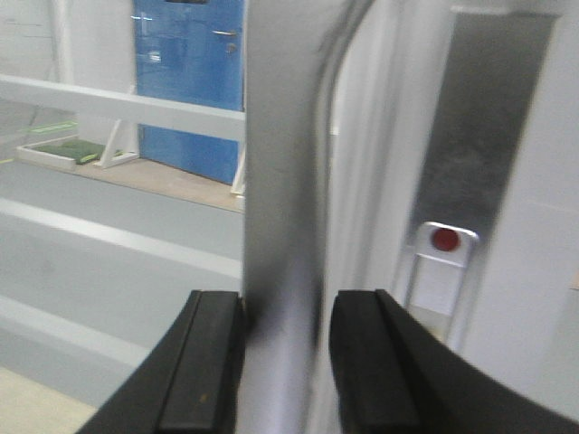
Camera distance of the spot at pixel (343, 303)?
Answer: 3.9 inches
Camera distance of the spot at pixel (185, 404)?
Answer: 2.7 inches
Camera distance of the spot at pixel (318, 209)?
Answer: 4.5 inches
